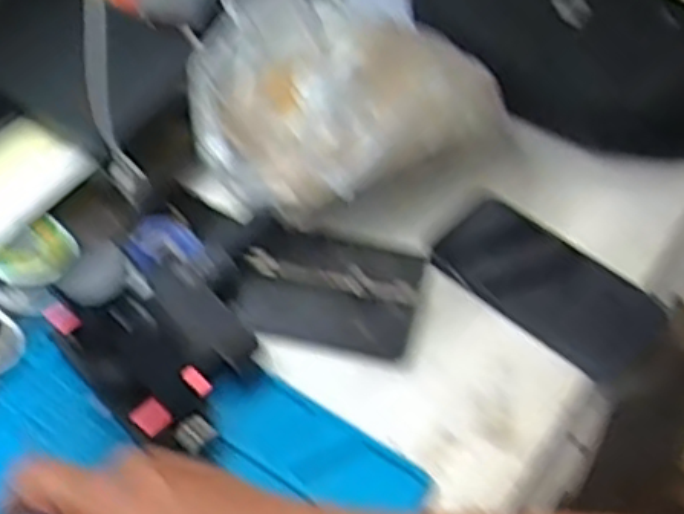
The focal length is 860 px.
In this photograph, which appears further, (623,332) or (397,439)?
(623,332)

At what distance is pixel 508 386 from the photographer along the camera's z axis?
1.686 feet

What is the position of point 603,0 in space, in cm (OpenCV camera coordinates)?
(19.3, -18.9, 63.9)

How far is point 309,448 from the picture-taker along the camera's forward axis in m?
0.474

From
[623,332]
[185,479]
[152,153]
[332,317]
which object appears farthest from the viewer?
[623,332]

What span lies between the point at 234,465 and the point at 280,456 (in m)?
0.026

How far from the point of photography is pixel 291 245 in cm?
57.0

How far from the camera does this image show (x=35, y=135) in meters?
0.548

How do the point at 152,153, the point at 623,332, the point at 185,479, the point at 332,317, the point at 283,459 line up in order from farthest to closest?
the point at 623,332, the point at 152,153, the point at 332,317, the point at 283,459, the point at 185,479

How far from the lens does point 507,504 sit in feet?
1.549

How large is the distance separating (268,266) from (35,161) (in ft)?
0.533

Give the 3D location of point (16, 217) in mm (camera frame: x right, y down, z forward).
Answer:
(-197, -24, 510)

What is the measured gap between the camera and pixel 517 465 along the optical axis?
48.5 centimetres

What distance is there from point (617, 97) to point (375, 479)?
1.125 ft

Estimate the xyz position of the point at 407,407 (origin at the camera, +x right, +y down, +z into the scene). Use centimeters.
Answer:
(3.8, 8.8, 50.2)

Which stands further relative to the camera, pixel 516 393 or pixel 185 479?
pixel 516 393

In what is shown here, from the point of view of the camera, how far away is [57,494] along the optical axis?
1.231ft

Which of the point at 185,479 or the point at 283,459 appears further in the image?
the point at 283,459

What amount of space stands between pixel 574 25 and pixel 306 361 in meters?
0.336

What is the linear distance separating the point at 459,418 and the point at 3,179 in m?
0.316

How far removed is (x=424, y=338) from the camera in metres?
0.537

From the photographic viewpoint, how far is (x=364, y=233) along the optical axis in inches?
22.74

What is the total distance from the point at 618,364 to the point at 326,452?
1.135 ft
